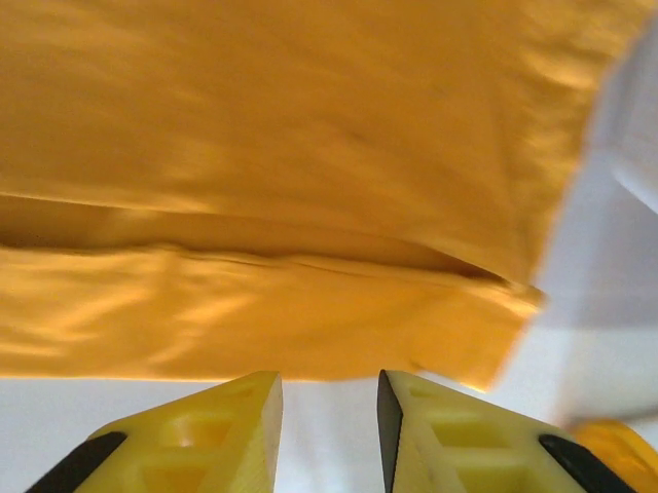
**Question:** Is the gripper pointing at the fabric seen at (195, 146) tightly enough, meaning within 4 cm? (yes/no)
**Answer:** no

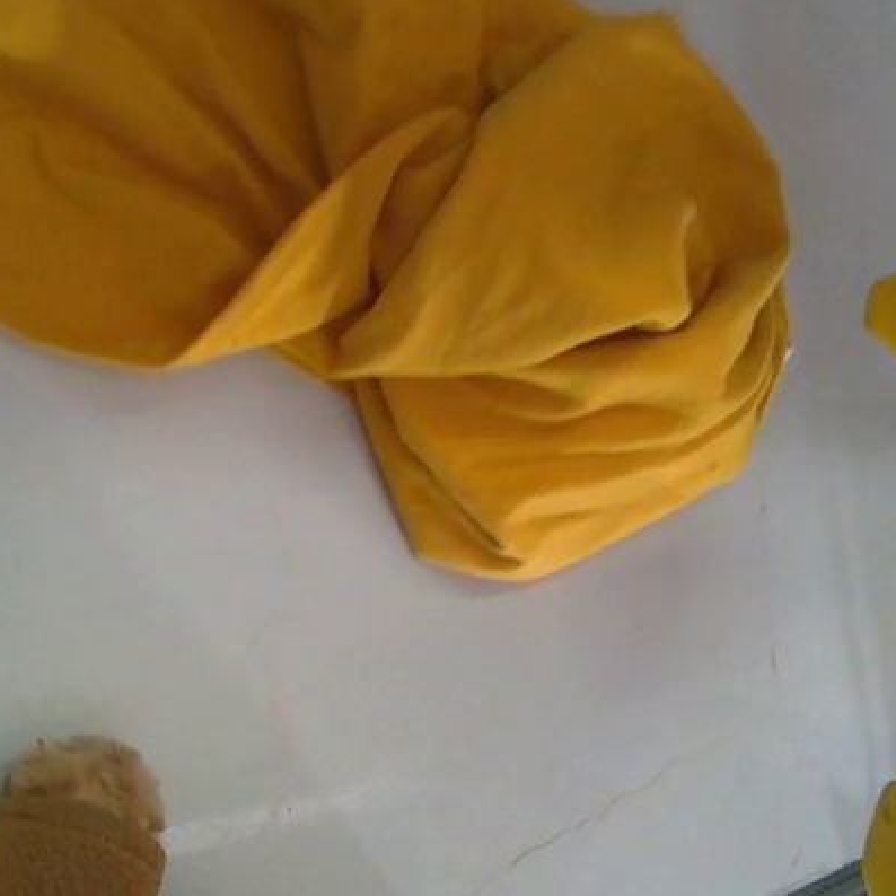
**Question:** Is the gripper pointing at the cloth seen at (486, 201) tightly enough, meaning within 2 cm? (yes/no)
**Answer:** no

